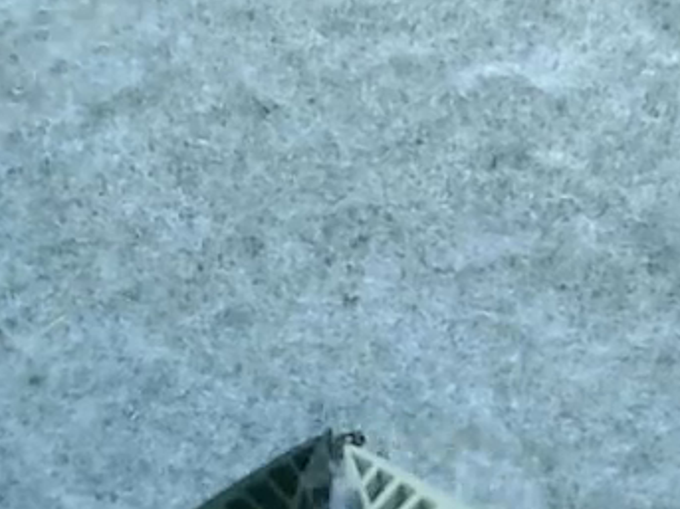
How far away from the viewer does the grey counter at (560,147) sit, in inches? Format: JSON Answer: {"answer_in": 5.4}
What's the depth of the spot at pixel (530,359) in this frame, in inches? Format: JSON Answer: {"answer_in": 5.2}
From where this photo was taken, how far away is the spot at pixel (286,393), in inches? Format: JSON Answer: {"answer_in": 5.4}
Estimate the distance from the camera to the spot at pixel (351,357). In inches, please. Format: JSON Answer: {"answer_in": 5.4}
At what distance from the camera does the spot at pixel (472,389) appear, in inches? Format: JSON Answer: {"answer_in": 5.3}
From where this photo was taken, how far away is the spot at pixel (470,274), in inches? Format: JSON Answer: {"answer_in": 5.4}
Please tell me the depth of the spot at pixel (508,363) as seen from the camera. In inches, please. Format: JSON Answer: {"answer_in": 5.3}
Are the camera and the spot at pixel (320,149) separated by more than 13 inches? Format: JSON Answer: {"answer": false}
